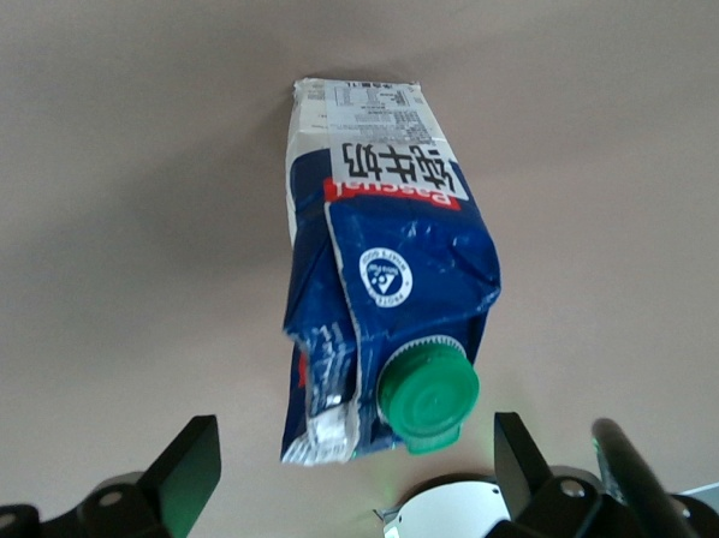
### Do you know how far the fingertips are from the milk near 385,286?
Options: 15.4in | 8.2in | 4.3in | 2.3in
2.3in

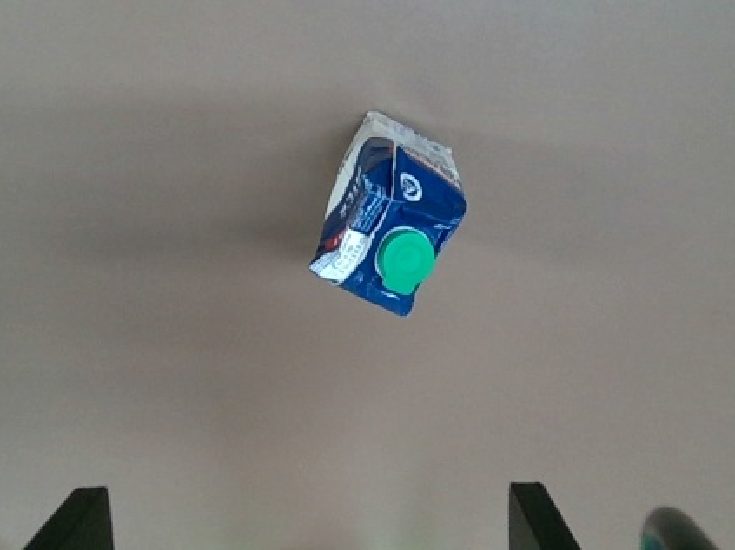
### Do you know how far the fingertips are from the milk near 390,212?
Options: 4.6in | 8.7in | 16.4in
8.7in

